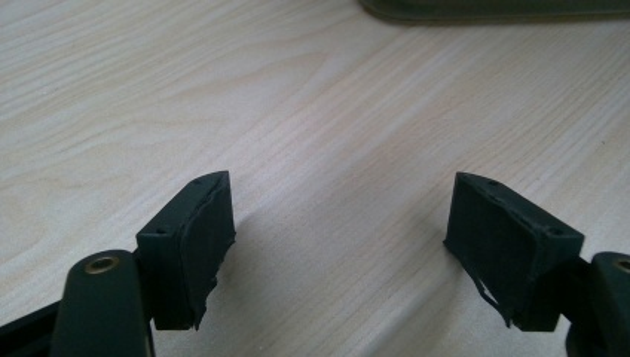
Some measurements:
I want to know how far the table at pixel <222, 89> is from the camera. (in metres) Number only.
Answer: 0.137
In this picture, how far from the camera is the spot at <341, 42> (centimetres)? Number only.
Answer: 15.2
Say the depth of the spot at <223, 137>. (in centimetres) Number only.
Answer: 12.6
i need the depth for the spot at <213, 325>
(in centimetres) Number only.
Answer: 9.4
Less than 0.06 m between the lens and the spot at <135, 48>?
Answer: No.
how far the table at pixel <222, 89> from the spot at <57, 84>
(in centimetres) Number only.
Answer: 7.2
